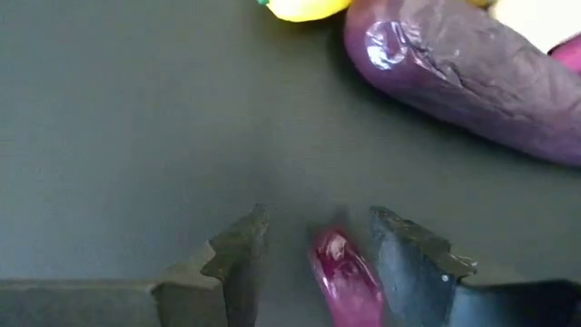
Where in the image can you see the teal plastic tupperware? teal plastic tupperware not visible
